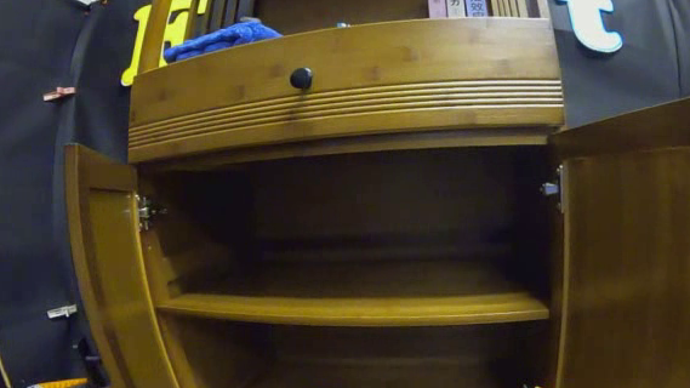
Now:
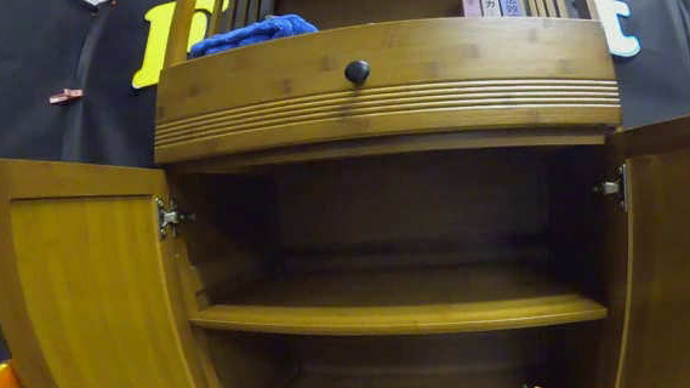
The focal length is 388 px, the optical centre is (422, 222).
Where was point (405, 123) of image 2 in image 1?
[347, 125]
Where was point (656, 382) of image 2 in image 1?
[591, 381]
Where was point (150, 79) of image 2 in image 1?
[132, 80]
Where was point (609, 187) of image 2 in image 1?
[548, 188]
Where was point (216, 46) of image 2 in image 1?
[185, 52]
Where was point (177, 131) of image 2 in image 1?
[147, 134]
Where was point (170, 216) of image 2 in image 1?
[143, 211]
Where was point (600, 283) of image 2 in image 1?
[547, 282]
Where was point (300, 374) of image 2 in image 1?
[273, 364]
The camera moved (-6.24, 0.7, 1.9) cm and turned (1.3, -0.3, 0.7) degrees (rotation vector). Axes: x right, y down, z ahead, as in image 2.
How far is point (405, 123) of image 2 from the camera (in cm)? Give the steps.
Match in image 1: (347, 125)
Lens distortion: too large to triangulate
Estimated depth: about 37.8 cm
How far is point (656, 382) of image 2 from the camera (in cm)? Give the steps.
Match in image 1: (591, 381)
Lens distortion: too large to triangulate
Estimated depth: about 31.1 cm
